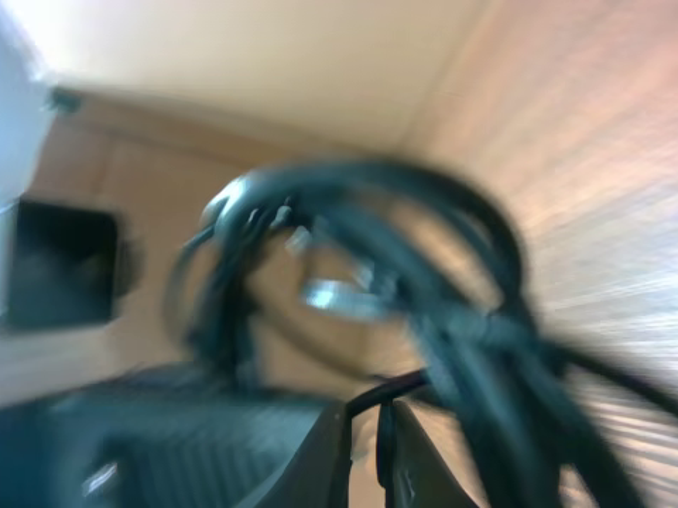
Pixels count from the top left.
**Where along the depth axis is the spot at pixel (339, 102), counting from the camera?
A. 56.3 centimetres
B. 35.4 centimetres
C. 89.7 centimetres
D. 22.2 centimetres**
C

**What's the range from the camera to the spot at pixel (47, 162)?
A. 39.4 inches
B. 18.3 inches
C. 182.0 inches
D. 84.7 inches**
A

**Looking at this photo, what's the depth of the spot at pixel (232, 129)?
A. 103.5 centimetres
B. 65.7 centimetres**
A

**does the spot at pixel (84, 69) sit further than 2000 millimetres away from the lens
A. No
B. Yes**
A

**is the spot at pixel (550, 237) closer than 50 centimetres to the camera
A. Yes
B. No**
A

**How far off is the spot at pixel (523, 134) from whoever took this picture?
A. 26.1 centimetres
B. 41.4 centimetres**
B

